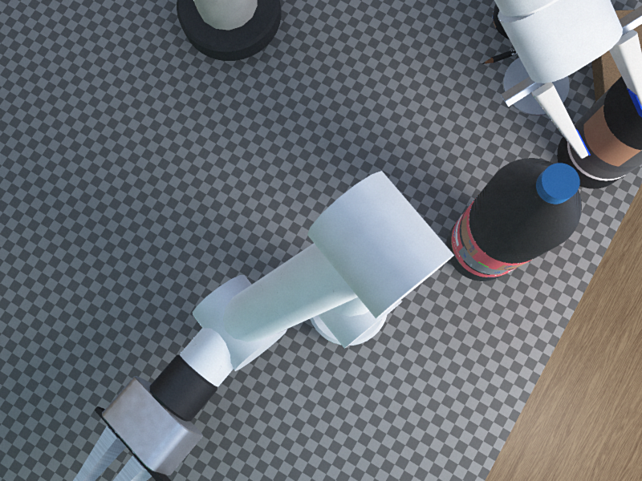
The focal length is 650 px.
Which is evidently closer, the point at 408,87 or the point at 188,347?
the point at 188,347

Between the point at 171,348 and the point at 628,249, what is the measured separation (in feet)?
3.458

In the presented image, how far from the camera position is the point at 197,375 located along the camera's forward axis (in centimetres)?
70.8

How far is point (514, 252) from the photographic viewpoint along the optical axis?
2.015ft

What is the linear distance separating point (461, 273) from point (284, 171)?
0.263 m

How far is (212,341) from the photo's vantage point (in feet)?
2.352

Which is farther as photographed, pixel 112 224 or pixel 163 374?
pixel 112 224

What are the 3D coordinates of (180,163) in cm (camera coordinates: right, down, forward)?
(-18.6, -10.2, 86.2)

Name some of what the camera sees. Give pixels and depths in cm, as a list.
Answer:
- bottle (516, 218): 57.0 cm

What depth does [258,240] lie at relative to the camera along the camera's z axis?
84.0 cm

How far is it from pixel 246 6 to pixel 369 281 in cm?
50.8

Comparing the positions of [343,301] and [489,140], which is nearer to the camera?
[343,301]

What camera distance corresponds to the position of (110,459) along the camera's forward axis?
2.381 feet

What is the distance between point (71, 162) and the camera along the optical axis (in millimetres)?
868

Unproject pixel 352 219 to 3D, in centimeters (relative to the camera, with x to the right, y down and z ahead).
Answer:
(2.2, -1.5, 45.5)

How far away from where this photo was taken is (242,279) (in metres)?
0.742

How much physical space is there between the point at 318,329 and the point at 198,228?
20.7 cm

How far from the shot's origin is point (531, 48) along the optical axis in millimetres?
506
